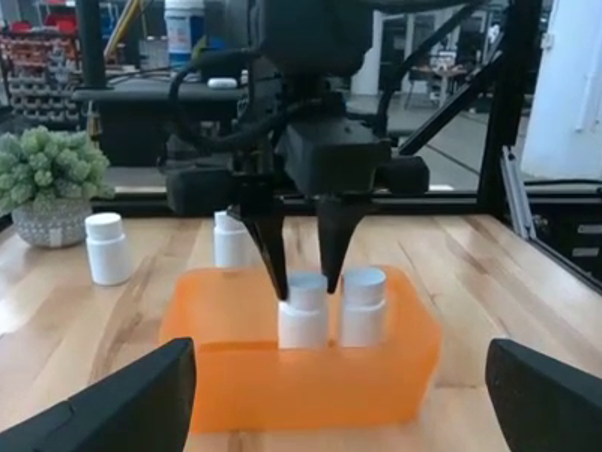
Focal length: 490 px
Q: What gripper opening do I need for the bottle at x=110, y=256?
A: 42mm
Q: Please determine how far apart the bottle at x=110, y=256 and the orange basket at x=334, y=388 are.
A: 334mm
Q: real length of the bottle at x=110, y=256?
A: 80mm
